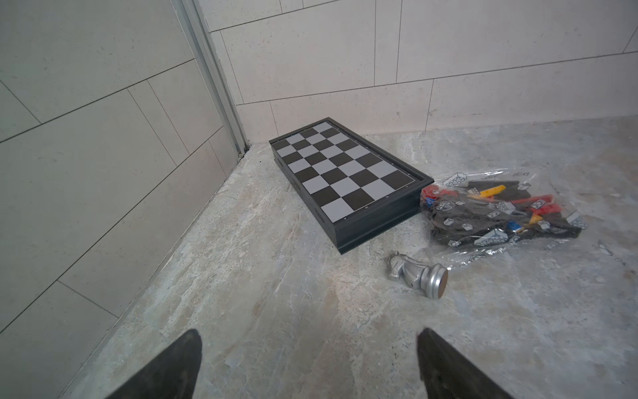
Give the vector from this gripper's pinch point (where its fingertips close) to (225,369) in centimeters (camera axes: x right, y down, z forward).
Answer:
(-7.1, 7.6, 9.8)

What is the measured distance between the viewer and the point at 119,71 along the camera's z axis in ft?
1.003

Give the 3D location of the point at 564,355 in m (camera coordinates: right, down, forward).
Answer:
(0.181, 0.094, 0.157)

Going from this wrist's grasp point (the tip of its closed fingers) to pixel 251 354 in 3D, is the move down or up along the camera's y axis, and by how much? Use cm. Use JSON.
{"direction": "down", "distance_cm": 6.6}

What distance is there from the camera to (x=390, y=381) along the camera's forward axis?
0.164m

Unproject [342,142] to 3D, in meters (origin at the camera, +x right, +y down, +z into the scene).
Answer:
(0.054, -0.102, 0.350)

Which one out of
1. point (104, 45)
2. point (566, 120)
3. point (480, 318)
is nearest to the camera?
point (480, 318)

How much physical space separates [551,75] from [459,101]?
4.73 inches

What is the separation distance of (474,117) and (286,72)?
355 millimetres

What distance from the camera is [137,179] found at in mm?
328

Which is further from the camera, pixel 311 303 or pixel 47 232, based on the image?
pixel 47 232

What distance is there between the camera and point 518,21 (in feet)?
1.041

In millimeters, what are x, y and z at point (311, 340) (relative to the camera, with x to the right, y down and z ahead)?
(3, 105, 195)

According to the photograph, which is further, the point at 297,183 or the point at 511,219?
the point at 297,183

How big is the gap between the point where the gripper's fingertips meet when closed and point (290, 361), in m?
0.115

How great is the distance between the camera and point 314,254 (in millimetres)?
257

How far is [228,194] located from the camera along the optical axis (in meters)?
0.377

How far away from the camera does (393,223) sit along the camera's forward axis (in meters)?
0.263

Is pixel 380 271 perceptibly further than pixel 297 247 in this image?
No

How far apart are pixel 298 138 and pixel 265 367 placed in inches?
12.31

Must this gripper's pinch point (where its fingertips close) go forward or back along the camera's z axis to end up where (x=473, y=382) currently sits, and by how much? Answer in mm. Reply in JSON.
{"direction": "back", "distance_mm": 31}

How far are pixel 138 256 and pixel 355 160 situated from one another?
340mm

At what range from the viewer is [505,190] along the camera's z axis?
9.39 inches

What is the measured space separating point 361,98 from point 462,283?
34.6 cm

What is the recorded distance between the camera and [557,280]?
0.628 ft

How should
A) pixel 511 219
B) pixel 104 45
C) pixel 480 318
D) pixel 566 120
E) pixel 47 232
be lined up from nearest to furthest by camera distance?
pixel 480 318 < pixel 511 219 < pixel 47 232 < pixel 104 45 < pixel 566 120

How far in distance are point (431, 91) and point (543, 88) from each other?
16.2cm
